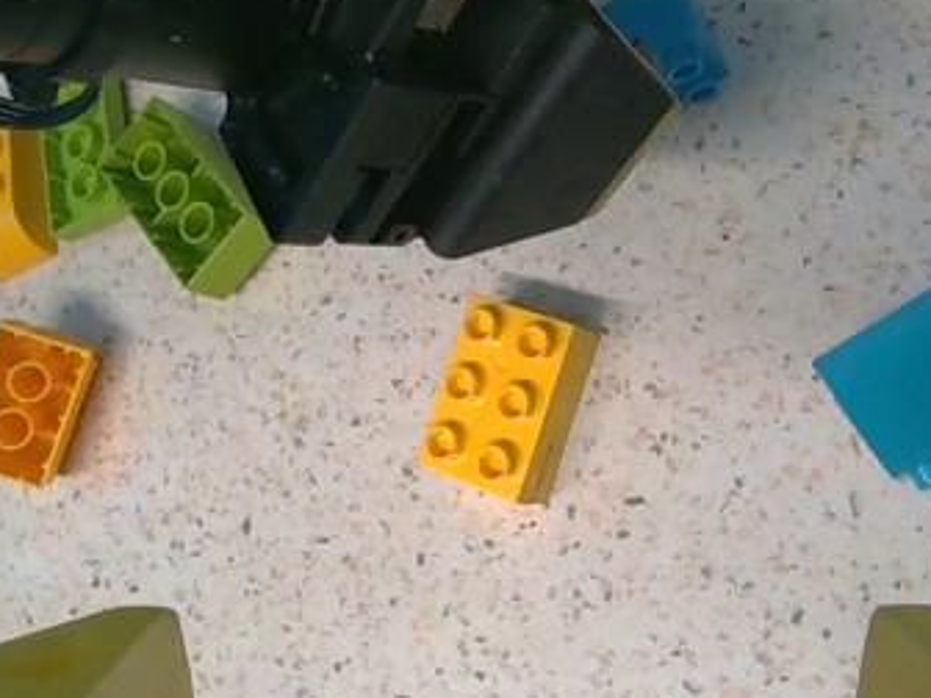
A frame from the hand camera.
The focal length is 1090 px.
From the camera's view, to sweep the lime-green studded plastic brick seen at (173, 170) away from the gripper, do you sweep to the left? yes
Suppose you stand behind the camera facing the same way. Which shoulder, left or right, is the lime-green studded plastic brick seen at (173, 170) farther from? right
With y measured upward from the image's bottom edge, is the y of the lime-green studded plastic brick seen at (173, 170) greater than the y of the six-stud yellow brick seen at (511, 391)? yes
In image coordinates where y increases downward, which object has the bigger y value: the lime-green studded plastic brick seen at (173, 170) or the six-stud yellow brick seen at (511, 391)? the six-stud yellow brick
